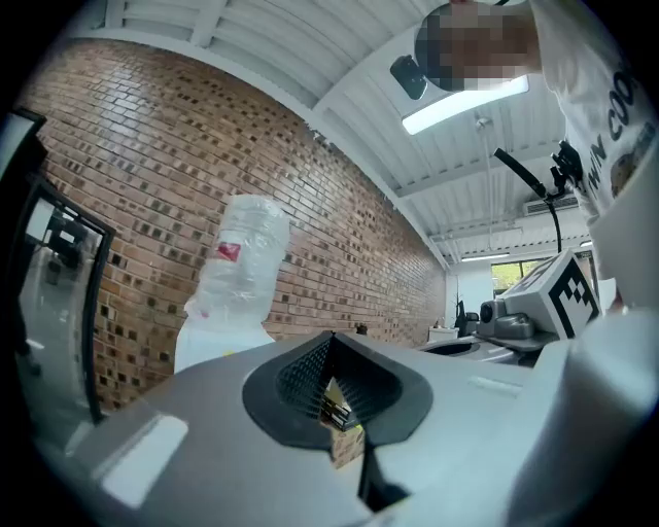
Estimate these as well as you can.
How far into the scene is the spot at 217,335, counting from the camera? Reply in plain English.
0.34 metres or so.

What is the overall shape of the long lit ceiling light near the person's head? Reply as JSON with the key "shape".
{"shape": "rectangular"}

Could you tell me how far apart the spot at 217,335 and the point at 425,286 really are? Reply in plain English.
About 3.02 metres.

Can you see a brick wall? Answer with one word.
Yes

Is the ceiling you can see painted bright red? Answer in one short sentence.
No, the ceiling is white.

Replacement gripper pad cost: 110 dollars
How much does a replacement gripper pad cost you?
110 dollars

